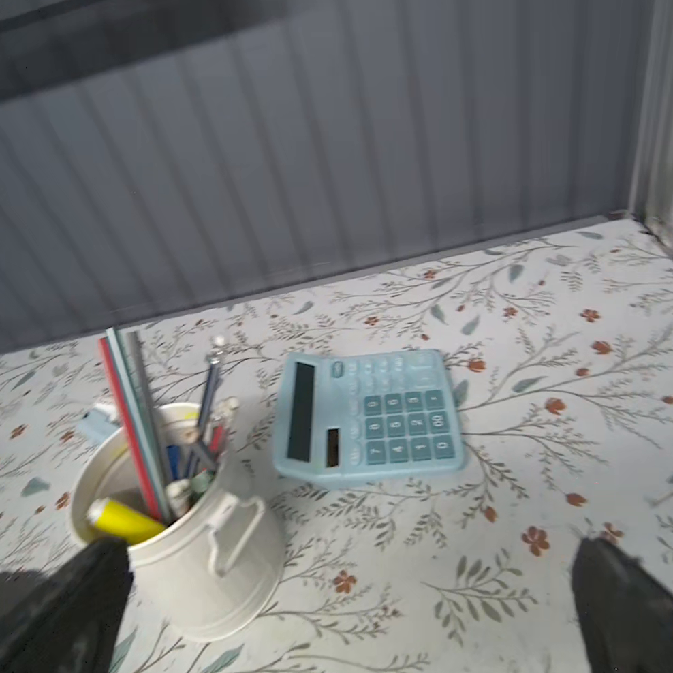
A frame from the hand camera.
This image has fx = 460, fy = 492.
alignment offset from the tool axis to the white cup at (210, 581) ... left: 8 cm / down: 17 cm
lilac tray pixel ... not in frame
